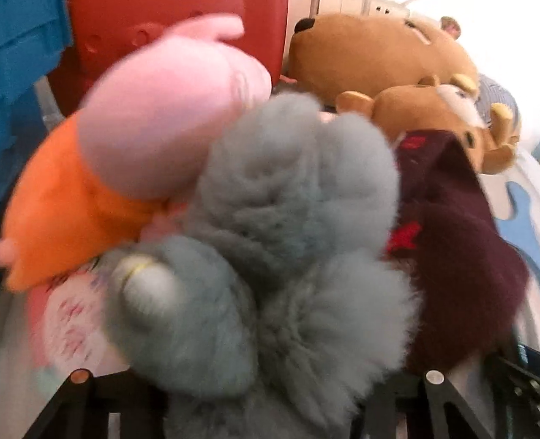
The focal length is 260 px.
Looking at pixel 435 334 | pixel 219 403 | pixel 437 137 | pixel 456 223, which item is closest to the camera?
pixel 219 403

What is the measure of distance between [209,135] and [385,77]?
10.16 inches

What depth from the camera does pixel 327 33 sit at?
23.2 centimetres

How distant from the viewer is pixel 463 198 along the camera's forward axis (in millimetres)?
123

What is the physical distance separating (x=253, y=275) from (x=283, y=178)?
28mm

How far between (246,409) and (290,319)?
2.8 cm

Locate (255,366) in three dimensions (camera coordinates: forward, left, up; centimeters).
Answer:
(6.3, 0.3, -4.0)

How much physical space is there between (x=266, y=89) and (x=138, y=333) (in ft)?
0.316

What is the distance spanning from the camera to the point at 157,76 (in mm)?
73

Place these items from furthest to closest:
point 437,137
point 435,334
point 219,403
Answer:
point 437,137 > point 435,334 > point 219,403

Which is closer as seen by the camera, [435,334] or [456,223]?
[435,334]

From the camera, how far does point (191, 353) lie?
0.055m

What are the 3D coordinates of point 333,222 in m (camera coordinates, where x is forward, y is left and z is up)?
(0.072, -0.018, -0.001)

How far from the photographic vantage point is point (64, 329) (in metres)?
0.084

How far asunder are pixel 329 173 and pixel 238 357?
0.055m

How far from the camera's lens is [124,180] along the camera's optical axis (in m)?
0.090

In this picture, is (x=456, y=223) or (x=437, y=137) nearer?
(x=456, y=223)

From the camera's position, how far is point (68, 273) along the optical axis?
0.102 meters

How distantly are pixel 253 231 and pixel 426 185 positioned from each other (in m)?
0.107

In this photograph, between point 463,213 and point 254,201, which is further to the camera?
point 463,213

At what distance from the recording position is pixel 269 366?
2.43 inches

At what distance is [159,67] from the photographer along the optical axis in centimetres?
7.4

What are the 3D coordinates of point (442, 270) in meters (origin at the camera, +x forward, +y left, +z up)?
(0.097, -0.078, -0.021)
